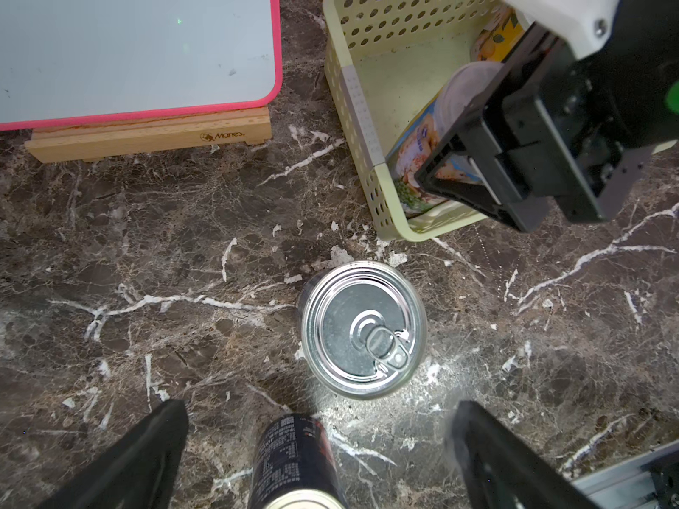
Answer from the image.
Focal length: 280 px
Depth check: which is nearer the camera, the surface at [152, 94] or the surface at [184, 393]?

the surface at [152, 94]

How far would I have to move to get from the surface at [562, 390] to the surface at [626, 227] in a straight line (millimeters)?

approx. 204 millimeters

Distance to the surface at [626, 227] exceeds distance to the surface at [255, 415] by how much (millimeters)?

approx. 100 millimeters

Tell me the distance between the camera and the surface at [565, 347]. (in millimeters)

approx. 346 millimeters

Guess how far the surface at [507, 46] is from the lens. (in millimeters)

approx. 300 millimeters

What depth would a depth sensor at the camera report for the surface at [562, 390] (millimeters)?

approx. 341 millimeters

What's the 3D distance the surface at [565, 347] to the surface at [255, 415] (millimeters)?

approx. 352 millimeters

